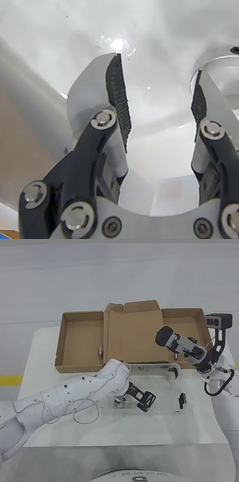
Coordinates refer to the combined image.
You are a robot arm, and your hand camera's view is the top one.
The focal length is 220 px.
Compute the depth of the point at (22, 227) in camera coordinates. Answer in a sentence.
The point at (22, 227) is at a depth of 8 centimeters.
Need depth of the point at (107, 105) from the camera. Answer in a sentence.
Looking through the camera, the point at (107, 105) is about 10 centimeters away.
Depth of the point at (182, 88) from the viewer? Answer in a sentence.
The depth of the point at (182, 88) is 15 centimeters.
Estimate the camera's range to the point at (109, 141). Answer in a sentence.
The point at (109, 141) is at a depth of 9 centimeters.
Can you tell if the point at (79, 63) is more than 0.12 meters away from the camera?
yes
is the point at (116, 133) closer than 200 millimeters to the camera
yes
